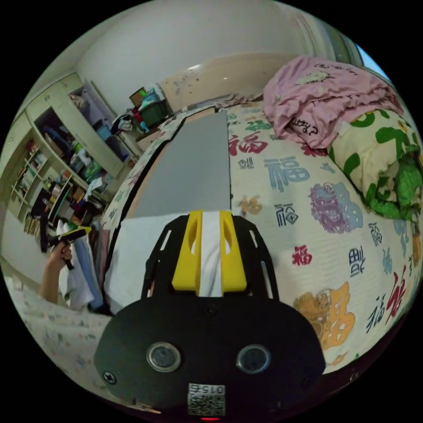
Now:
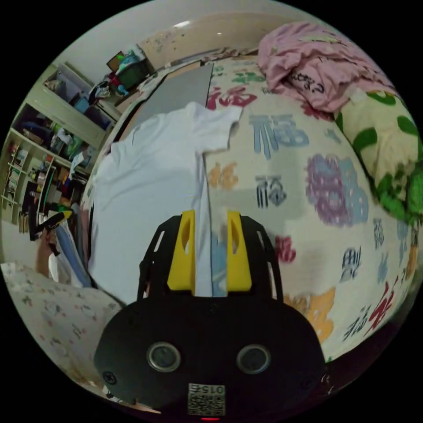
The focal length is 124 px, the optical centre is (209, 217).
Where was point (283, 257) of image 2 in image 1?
[303, 261]
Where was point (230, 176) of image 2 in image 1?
[256, 205]
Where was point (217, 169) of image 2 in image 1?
[245, 200]
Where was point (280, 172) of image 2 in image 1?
[292, 200]
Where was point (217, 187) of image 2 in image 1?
[247, 214]
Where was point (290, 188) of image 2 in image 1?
[300, 210]
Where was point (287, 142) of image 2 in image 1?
[294, 178]
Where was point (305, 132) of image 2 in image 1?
[306, 169]
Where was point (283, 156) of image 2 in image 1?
[292, 188]
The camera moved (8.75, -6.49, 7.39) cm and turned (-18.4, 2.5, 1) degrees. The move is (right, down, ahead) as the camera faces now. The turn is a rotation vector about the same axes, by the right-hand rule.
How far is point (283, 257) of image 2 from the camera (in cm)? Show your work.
Match in image 1: (303, 261)
Lens distortion: too large to triangulate
Estimated depth ≈ 23.3 cm
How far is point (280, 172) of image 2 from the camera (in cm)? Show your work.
Match in image 1: (292, 200)
Lens distortion: too large to triangulate
Estimated depth ≈ 26.8 cm
